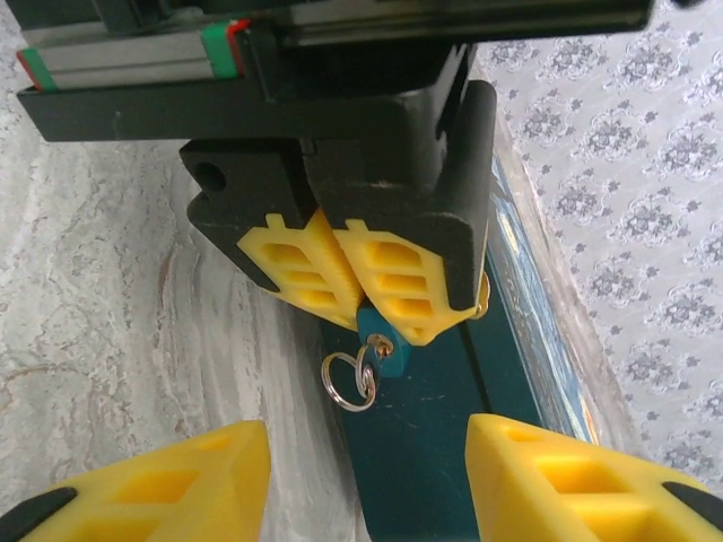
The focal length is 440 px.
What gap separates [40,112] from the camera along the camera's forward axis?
7.3 centimetres

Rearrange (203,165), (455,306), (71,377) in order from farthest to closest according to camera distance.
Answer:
(71,377) > (455,306) > (203,165)

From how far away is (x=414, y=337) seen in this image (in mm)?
123

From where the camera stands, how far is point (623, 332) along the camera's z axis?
568mm

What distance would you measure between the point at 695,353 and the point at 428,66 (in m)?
0.619

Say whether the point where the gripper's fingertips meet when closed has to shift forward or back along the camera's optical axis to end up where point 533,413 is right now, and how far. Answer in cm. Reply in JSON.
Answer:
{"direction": "forward", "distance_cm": 4.4}

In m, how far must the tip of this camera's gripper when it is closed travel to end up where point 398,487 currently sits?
0.080

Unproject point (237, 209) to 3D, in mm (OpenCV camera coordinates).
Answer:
(-24, -12, 83)

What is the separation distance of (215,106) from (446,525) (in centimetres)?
15.0

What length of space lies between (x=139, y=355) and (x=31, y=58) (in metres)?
0.108

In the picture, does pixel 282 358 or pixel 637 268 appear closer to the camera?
pixel 282 358

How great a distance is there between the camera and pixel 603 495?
0.199 ft

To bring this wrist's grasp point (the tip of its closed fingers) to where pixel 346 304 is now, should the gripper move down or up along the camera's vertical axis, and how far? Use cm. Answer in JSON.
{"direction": "up", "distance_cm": 2.7}

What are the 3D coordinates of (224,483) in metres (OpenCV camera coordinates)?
(-0.021, 0.033, 0.068)

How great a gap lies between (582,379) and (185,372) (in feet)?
1.397

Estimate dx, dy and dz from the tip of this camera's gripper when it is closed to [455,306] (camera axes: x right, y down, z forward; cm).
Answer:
(2.0, -2.8, 0.6)

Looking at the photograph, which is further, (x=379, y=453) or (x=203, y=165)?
(x=379, y=453)

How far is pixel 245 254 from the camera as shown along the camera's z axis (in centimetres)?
9.9

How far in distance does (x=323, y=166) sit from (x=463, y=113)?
44 mm

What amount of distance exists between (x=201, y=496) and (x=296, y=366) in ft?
0.451

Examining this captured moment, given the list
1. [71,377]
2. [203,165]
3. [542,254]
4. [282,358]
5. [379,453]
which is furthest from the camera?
[542,254]

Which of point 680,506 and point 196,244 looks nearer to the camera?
point 680,506

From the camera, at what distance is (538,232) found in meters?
0.526

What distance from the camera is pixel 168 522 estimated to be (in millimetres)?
57

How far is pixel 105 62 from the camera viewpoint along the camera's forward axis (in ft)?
0.212

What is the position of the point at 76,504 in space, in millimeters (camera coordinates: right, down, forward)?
(-40, 33, 62)

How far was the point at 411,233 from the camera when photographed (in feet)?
0.249
